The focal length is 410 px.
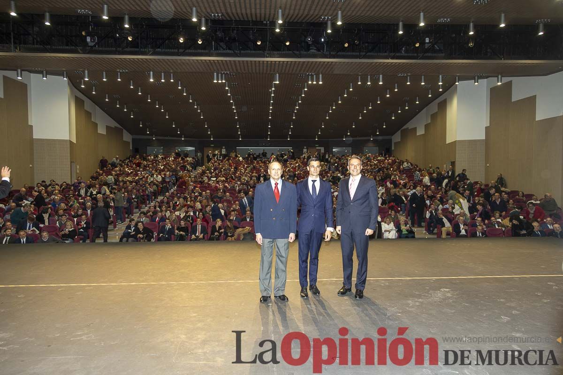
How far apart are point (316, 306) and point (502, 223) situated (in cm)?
698

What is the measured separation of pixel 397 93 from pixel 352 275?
1987cm

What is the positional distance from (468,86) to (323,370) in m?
20.4

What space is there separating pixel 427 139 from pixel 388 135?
1113 centimetres

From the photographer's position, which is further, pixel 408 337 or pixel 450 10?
pixel 450 10

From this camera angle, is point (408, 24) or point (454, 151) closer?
point (408, 24)

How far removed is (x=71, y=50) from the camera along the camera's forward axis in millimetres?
15305

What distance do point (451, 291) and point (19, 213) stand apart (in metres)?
10.1

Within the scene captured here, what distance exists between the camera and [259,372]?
8.90 ft

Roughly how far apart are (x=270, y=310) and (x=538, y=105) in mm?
16222

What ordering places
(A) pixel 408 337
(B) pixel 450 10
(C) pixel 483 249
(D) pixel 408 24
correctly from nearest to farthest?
1. (A) pixel 408 337
2. (C) pixel 483 249
3. (B) pixel 450 10
4. (D) pixel 408 24

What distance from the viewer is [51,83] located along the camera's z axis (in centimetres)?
1875

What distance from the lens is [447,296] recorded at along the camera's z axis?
13.8 ft

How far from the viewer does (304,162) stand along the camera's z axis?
27719 mm

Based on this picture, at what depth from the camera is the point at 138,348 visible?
305cm

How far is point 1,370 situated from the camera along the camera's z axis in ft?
8.98

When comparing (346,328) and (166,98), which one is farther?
(166,98)

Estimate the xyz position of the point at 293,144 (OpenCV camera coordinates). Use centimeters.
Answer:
(137, -477, 4484)

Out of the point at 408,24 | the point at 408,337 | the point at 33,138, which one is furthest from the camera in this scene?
the point at 33,138

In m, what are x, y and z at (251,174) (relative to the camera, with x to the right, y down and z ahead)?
(-1.50, -0.64, 20.25)

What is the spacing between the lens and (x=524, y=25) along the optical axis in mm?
14281

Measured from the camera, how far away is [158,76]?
1894 centimetres

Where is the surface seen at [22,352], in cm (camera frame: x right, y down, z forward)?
(-190, 121, 300)
